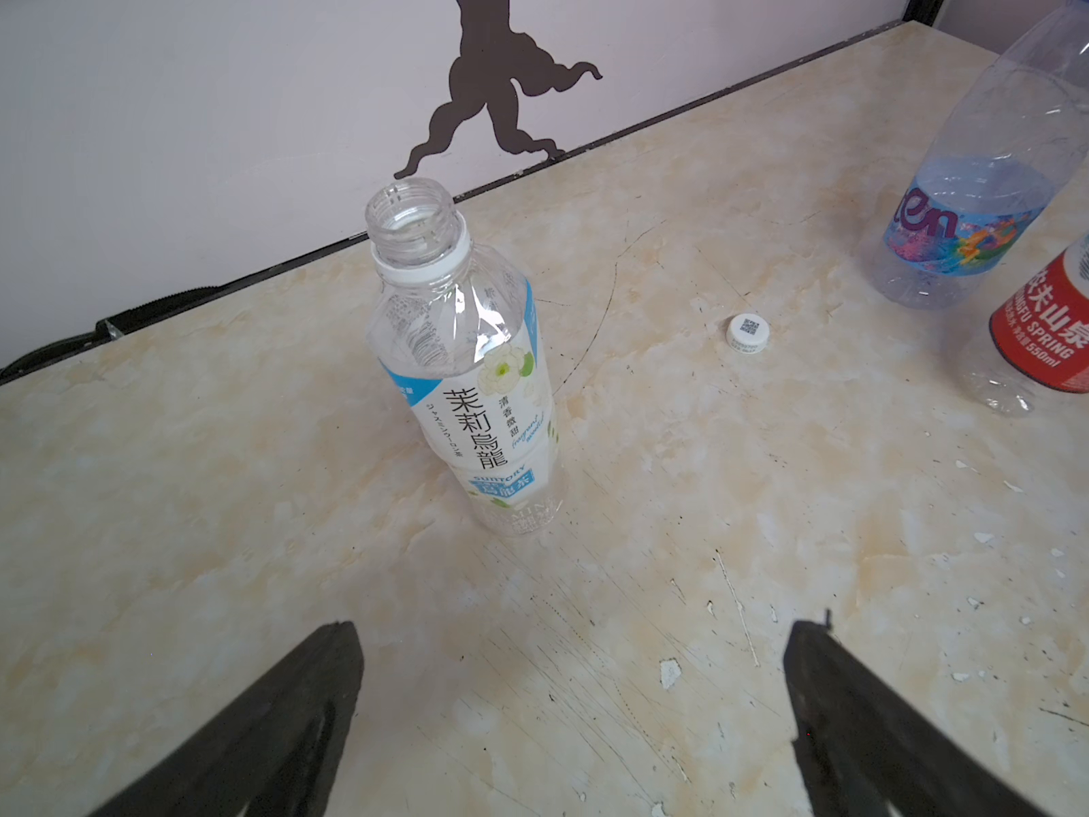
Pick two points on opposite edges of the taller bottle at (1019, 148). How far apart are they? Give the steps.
True size: about 7.7 cm
Edges: (961, 101), (1063, 184)
Size in the image = sqrt((1063 - 961)^2 + (184 - 101)^2) = 132 px
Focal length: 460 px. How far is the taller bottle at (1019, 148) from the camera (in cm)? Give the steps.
Distance from the camera = focal length * true size / size in the image = 460 * 7.7 / 132 = 26.8 cm
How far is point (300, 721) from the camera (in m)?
0.08
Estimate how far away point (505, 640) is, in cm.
26.4
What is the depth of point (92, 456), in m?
0.36
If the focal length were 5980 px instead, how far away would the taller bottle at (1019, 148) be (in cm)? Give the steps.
Distance from the camera = focal length * true size / size in the image = 5980 * 7.7 / 132 = 348.8 cm
